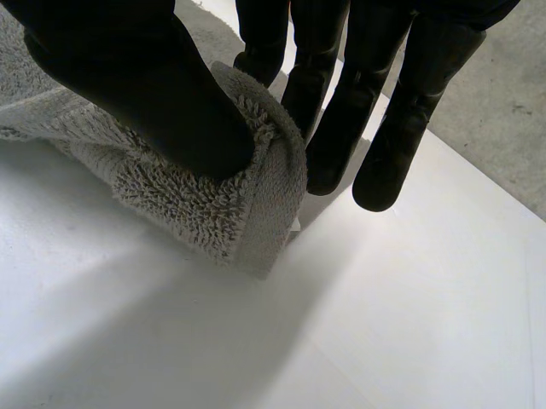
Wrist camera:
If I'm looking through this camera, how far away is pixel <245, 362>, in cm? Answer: 14.8
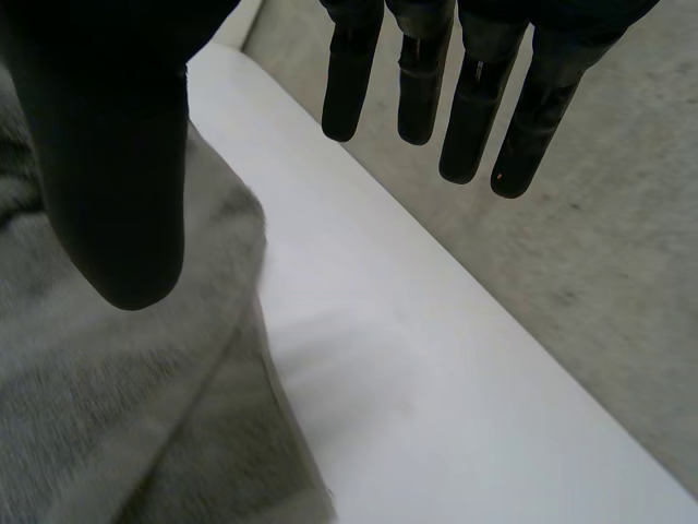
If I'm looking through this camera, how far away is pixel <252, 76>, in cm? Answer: 78.2
